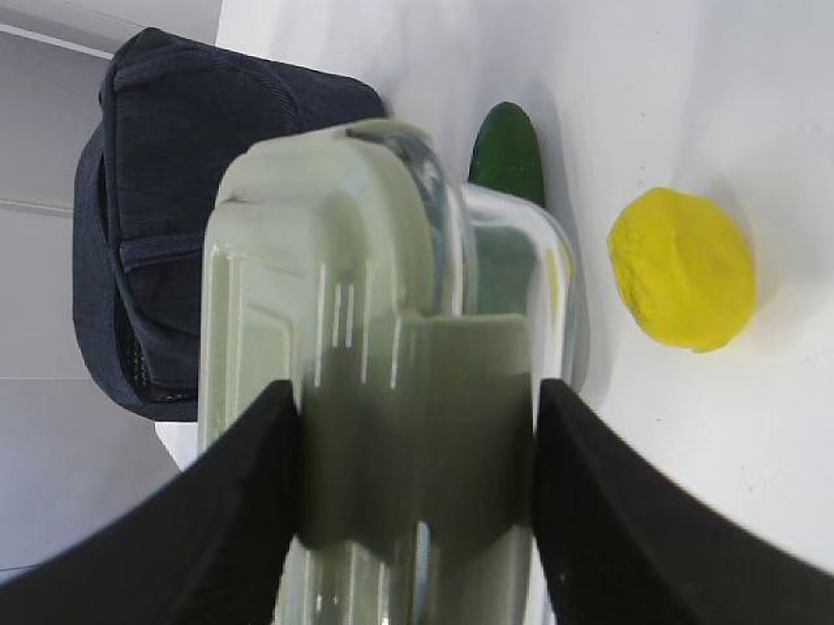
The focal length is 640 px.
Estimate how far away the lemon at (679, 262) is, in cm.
25.1
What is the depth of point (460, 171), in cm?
42.2
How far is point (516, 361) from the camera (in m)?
0.106
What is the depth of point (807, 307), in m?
0.245
